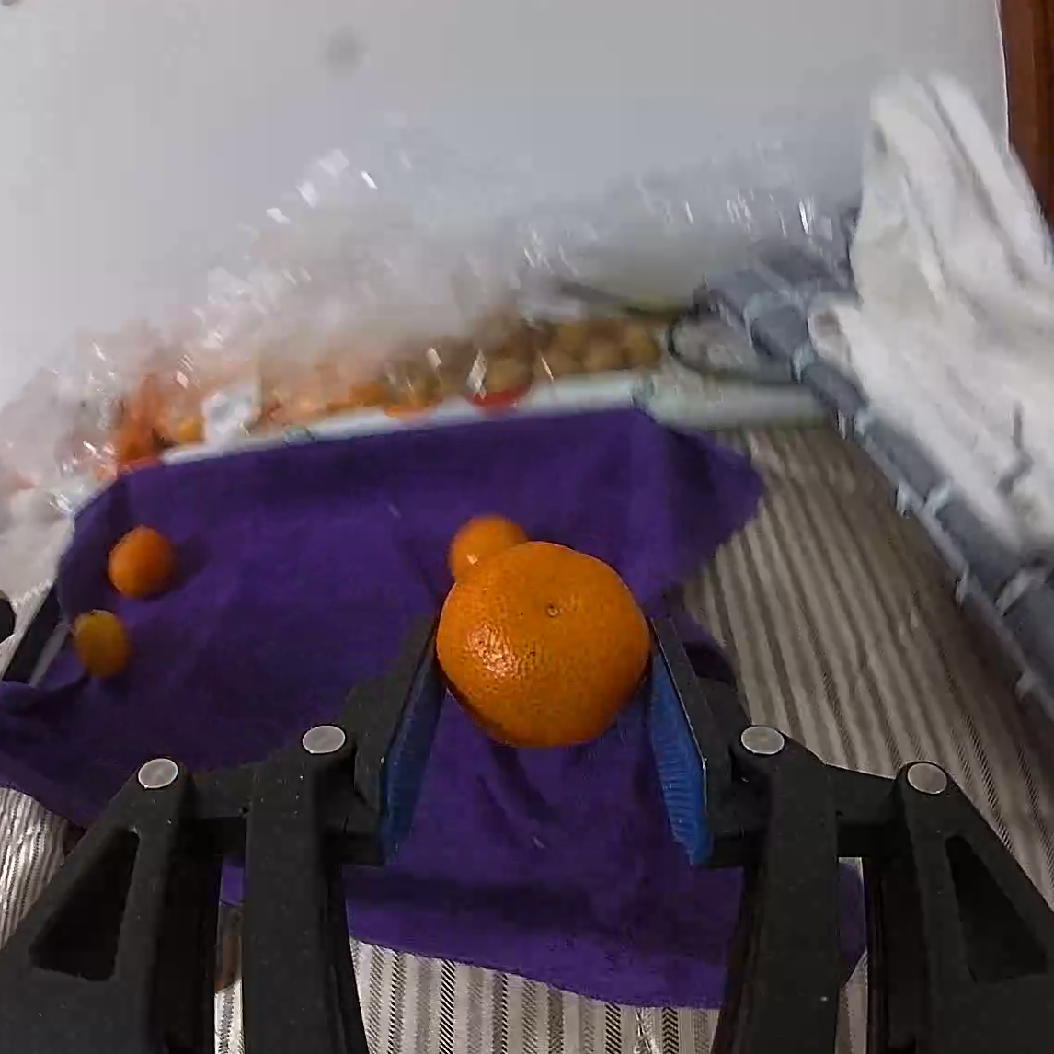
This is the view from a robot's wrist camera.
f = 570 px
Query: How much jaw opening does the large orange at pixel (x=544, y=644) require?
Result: 4.1cm
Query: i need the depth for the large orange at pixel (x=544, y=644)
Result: 9.7cm
